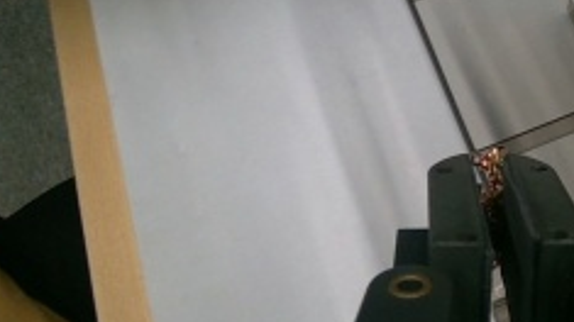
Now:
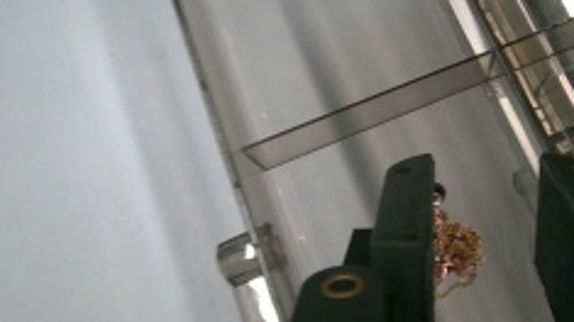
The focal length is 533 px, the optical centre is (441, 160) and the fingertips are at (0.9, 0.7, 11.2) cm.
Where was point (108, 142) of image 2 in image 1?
[316, 152]
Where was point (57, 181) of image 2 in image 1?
[279, 182]
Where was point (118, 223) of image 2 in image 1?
[327, 216]
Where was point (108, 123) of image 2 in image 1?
[316, 136]
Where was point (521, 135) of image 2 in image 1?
out of view
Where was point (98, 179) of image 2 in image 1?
[310, 181]
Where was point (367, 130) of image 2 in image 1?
[528, 151]
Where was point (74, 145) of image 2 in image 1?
[291, 153]
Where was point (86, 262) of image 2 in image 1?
[304, 246]
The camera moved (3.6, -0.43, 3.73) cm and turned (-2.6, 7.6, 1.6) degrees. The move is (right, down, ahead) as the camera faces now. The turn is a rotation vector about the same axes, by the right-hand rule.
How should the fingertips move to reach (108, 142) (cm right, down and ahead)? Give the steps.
Match in image 1: (316, 152)
Lens distortion: small
Corrected for the turn = (316, 152) rotated by (2.6, -7.6, -1.6) degrees = (238, 132)
Shift in x = 238 - 108 = 130 px
Pixels from centre = 238 - 441 = -203 px
Depth = (focal length * move right - pixels from centre * move ahead) / shift = (533 * 3.6 - (-203) * 3.73) / 130 = (1918.8 - (-757.19)) / 130 = 2675.99 / 130 = 20.6 cm
Right of the camera = (x - centre x) * depth / focal length = (108 - 441) * 20.6 / 533 = -12.9 cm
Down from the camera = (y - centre y) * depth / focal length = (142 - 160) * 20.6 / 533 = -0.7 cm
From the fingertips = (right, down, depth) - fingertips = (-12.9, -0.7, 20.6) - (0.9, 0.7, 11.2) = (-13.8, -1.4, 9.4) cm
Would the fingertips close on that exact spot? no
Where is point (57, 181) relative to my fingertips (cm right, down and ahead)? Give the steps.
Match in image 1: (279, 182)
Lens distortion: small
Corrected for the turn = (279, 182) rotated by (2.6, -7.6, -1.6) degrees = (199, 164)
Shift in x = 199 - 57 = 142 px
Pixels from centre = 199 - 441 = -242 px
Depth = (focal length * move right - pixels from centre * move ahead) / shift = (533 * 3.6 - (-242) * 3.73) / 142 = (1918.8 - (-902.66)) / 142 = 2821.46 / 142 = 19.9 cm
Right of the camera: about -14.5 cm
Down from the camera: about 0.8 cm
From the fingertips = (right, down, depth) - fingertips = (-14.5, 0.8, 19.9) - (0.9, 0.7, 11.2) = (-15.4, 0.1, 8.7) cm
Would the fingertips close on that exact spot? no
